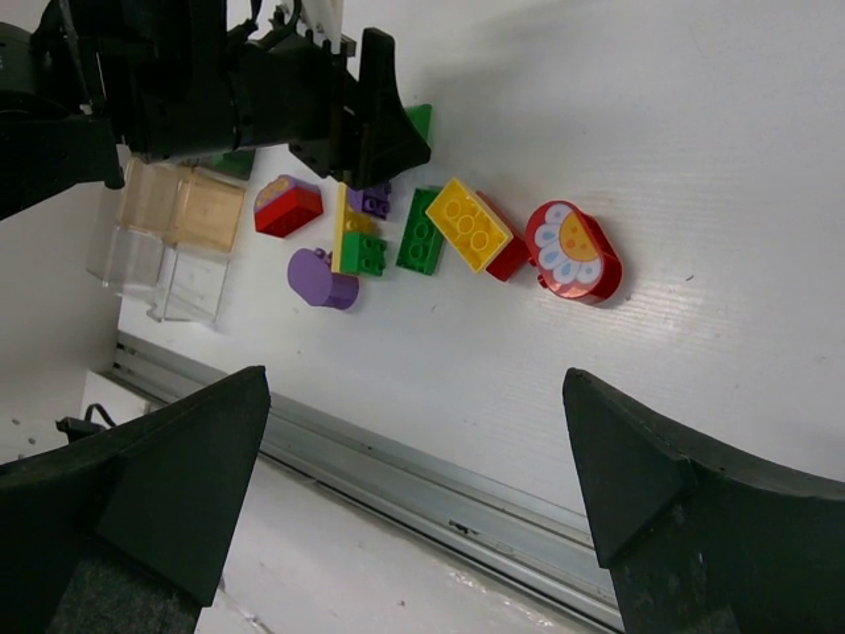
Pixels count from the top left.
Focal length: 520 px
Query: To withdraw sideways from the yellow brick at pixel <468, 223>, should the gripper move to the left or to the right?
Result: Left
Query: Imagine someone sliding the yellow brick at pixel <468, 223> over to the purple brick at pixel <321, 287>. Right or left, in the image?
Result: Left
Query: State whether the fingertips appear to the right or left of the green brick at pixel <362, 251> in the image.
Result: Right
Query: Moving forward 30 centimetres, would the gripper's fingertips go farther than the yellow brick at pixel <468, 223>? True or false?
Result: True
